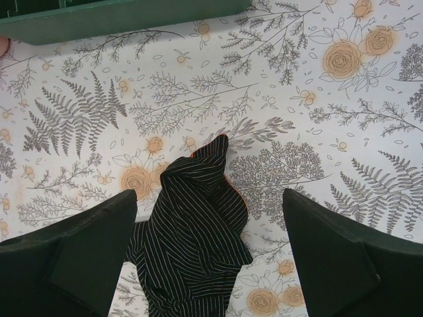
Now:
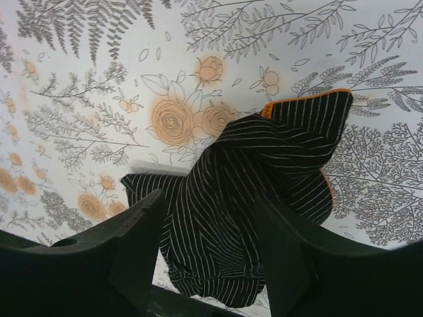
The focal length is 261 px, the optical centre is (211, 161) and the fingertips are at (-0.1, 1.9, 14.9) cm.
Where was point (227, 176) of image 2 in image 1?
[173, 193]
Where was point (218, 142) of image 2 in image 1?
[164, 173]
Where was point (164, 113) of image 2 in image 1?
[129, 179]
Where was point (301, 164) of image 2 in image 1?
[209, 172]
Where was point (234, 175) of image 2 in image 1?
[178, 192]
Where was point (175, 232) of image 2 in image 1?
[149, 257]
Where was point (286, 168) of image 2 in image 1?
[203, 177]
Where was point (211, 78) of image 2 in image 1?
[156, 149]
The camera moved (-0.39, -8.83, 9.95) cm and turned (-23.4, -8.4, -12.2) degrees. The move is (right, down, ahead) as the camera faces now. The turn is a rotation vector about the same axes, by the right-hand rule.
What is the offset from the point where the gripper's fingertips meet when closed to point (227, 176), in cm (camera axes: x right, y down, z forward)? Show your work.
Match in image 1: (173, 193)
Lens distortion: small
Without the rotation = (173, 193) rotated by (23.4, 8.4, 12.2) degrees = (217, 80)
Shift in y = 80 − 176 = -96 px
Pixels from centre = 80 − 161 = -81 px
Depth = (focal length × move down − pixels from centre × move ahead) / shift = (261 × (-8.83) − (-81) × 9.95) / (-96) = (-2304.63 − (-805.95)) / (-96) = -1498.68 / (-96) = 15.6 cm
Right of the camera = (x − centre x) × depth / focal length = (227 − 211) × 15.6 / 261 = 1.0 cm
Down from the camera = (y − centre y) × depth / focal length = (176 − 161) × 15.6 / 261 = 0.9 cm
From the fingertips = (right, down, depth) − fingertips = (1.0, 0.9, 15.6) − (-0.1, 1.9, 14.9) = (1.1, -1.0, 0.7) cm
Would the fingertips close on that exact spot? maybe
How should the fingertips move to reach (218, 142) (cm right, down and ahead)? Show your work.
Match in image 1: (164, 173)
Lens distortion: small
Without the rotation = (164, 173) rotated by (23.4, 8.4, 12.2) degrees = (211, 56)
Shift in y = 56 − 142 = -86 px
Pixels from centre = 56 − 161 = -105 px
Depth = (focal length × move down − pixels from centre × move ahead) / shift = (261 × (-8.83) − (-105) × 9.95) / (-86) = (-2304.63 − (-1044.75)) / (-86) = -1259.88 / (-86) = 14.6 cm
Right of the camera = (x − centre x) × depth / focal length = (218 − 211) × 14.6 / 261 = 0.4 cm
Down from the camera = (y − centre y) × depth / focal length = (142 − 161) × 14.6 / 261 = -1.1 cm
From the fingertips = (right, down, depth) − fingertips = (0.4, -1.1, 14.6) − (-0.1, 1.9, 14.9) = (0.5, -3.0, -0.3) cm
Would the fingertips close on that exact spot? no
